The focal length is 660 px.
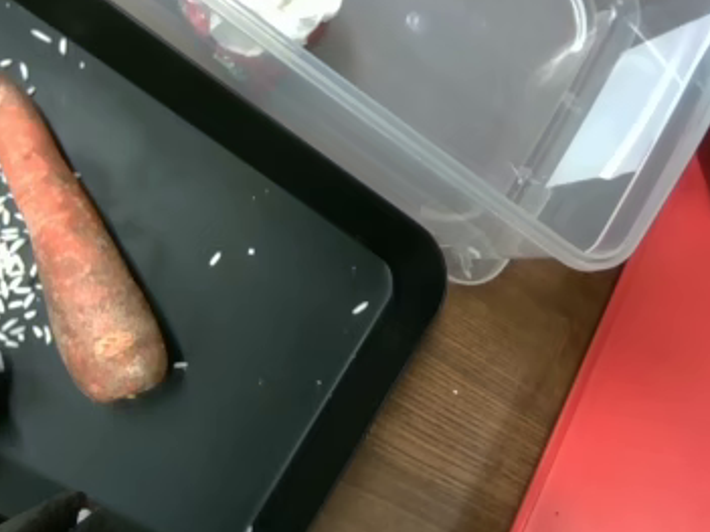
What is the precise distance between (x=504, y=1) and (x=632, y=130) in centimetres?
10.7

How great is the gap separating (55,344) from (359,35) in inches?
7.22

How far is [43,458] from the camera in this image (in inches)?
10.24

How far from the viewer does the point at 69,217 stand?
246 mm

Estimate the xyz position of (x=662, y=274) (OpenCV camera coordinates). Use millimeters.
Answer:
(166, 4, 340)

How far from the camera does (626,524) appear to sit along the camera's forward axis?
0.323m

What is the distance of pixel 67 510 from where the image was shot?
0.294 ft

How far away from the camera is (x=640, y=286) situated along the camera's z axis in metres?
0.336

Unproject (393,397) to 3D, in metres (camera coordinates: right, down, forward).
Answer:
(0.018, 0.060, 0.299)

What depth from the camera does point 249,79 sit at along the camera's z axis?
240mm

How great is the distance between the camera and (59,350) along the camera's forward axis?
0.264 meters

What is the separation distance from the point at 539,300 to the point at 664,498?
12.9 centimetres

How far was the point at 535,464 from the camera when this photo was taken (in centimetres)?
31.4

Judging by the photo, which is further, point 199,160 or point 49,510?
point 199,160

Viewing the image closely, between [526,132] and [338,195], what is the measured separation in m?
0.110

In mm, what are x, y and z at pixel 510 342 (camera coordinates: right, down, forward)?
(77, 38, 316)

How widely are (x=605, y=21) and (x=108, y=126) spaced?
0.247 metres

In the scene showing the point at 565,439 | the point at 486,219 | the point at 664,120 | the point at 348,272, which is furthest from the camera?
the point at 565,439

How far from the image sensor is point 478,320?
31.3 cm

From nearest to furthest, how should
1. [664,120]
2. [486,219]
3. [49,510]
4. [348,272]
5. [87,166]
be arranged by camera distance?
[49,510]
[486,219]
[664,120]
[87,166]
[348,272]

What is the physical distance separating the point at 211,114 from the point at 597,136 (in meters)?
0.165

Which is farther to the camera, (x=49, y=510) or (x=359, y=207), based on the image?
(x=359, y=207)

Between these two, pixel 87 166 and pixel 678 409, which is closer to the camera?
pixel 87 166
